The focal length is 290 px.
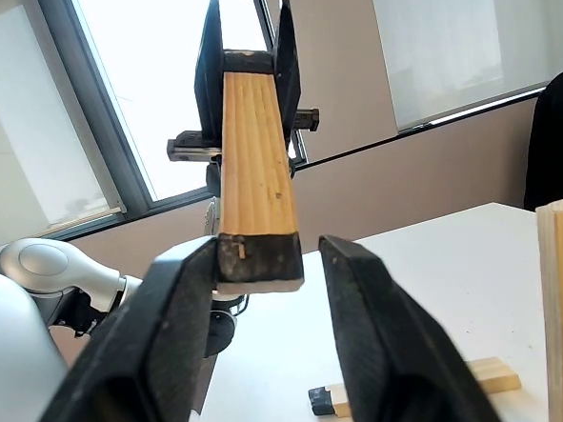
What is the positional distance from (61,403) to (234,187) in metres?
0.084

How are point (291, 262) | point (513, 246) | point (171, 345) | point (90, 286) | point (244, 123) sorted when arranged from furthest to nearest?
1. point (513, 246)
2. point (90, 286)
3. point (244, 123)
4. point (291, 262)
5. point (171, 345)

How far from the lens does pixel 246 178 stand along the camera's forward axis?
12.0 centimetres

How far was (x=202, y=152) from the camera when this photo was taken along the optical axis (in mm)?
183

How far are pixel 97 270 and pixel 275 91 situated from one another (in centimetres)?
31.5

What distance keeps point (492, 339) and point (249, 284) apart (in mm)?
440

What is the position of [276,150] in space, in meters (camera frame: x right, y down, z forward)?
(-0.002, -0.027, 0.134)

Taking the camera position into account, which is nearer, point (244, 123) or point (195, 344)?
point (195, 344)

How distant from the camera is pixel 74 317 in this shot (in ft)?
1.093

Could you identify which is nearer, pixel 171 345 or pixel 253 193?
pixel 171 345

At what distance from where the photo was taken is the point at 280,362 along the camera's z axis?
1.512 feet

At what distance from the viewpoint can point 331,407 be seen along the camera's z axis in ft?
1.126

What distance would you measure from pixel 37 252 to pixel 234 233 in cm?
30.7

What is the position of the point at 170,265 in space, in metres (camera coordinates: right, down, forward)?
(-0.029, 0.014, 0.075)

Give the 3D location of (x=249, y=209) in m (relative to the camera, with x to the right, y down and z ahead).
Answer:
(-0.013, -0.001, 0.111)

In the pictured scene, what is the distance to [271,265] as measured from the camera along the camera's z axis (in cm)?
9.9

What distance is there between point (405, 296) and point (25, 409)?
0.967ft

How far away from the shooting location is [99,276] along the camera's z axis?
342 millimetres

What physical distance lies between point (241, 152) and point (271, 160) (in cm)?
1.4

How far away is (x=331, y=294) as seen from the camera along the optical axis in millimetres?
87

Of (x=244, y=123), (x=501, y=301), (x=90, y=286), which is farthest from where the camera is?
(x=501, y=301)

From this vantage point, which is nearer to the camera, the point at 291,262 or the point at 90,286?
the point at 291,262

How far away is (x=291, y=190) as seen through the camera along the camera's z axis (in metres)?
0.121
